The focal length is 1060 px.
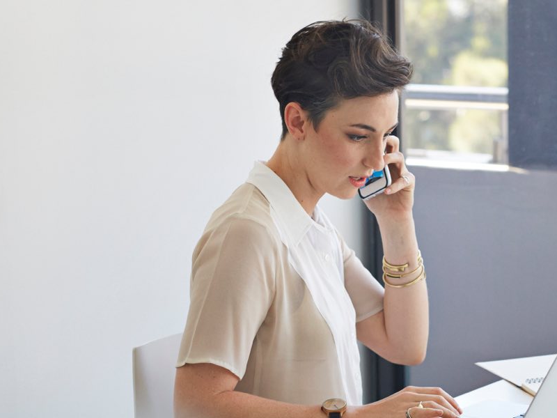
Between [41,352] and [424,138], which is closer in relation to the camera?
[41,352]

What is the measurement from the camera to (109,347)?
2449mm

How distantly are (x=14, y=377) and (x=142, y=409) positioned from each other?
60 cm

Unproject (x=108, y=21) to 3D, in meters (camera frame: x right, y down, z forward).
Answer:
(-0.36, -0.40, 2.35)

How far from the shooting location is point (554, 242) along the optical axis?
9.20 feet

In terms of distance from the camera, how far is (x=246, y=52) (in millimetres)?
2786

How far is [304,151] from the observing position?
65.2 inches

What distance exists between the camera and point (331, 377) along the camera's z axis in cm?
164

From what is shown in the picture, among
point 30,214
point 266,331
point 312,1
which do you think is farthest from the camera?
point 312,1

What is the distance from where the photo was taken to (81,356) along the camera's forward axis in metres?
2.37

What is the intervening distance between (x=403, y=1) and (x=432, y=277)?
2.70 ft

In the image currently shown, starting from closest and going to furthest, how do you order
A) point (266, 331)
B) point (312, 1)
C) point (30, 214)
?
1. point (266, 331)
2. point (30, 214)
3. point (312, 1)

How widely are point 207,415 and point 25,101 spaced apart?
939mm

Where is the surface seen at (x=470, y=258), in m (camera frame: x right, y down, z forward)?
(0.55, 0.14, 3.01)

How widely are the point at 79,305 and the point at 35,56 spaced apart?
1.76 ft

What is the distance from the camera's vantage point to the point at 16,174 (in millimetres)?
2162

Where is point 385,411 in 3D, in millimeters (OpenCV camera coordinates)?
(144, 273, 1426)

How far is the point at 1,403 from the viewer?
2.18 meters

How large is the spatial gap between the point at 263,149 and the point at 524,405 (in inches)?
54.5

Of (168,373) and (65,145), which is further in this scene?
(65,145)

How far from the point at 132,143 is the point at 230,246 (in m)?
1.00

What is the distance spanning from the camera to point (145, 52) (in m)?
2.46
